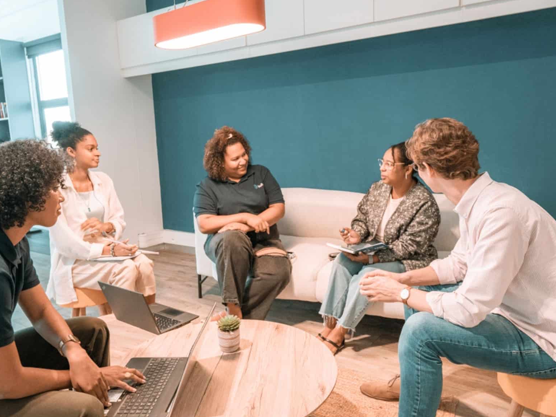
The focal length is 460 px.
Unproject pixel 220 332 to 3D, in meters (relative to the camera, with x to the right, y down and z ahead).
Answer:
(-0.21, 0.45, 1.69)

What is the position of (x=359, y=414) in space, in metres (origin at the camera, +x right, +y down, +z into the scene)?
(0.35, 0.89, 1.99)

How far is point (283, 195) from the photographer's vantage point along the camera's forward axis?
3311 millimetres

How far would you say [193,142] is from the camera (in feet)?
15.3

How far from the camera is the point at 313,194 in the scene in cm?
352

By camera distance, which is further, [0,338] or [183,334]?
[183,334]

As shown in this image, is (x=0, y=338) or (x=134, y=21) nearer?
(x=0, y=338)

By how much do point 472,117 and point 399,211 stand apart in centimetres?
104

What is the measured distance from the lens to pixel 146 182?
4.92m

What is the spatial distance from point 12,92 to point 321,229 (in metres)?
4.89

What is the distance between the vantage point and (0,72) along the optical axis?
6.09m

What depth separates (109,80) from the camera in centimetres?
448

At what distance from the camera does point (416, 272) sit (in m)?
1.96

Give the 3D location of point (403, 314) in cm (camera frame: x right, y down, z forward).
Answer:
(68, 57, 251)

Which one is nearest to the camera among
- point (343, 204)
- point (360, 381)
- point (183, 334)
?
point (183, 334)

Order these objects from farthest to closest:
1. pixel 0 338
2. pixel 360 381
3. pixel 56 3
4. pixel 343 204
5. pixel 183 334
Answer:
1. pixel 56 3
2. pixel 343 204
3. pixel 360 381
4. pixel 183 334
5. pixel 0 338

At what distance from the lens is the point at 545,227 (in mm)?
1452

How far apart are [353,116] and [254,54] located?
0.92m

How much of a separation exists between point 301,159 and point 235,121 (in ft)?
2.62

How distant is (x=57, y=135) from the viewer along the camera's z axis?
8.82ft

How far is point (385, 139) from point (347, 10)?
0.95 m

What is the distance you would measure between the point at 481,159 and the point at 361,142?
878 millimetres

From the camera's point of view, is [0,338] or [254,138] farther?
[254,138]
